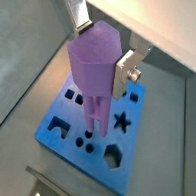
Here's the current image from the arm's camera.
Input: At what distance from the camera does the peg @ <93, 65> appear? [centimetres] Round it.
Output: 12 cm
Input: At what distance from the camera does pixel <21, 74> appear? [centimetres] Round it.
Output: 39 cm
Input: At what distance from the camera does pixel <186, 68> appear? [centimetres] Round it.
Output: 41 cm
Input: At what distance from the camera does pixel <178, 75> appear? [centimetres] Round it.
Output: 44 cm
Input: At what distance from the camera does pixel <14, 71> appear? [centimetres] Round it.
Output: 38 cm
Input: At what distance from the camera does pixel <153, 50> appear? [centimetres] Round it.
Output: 43 cm
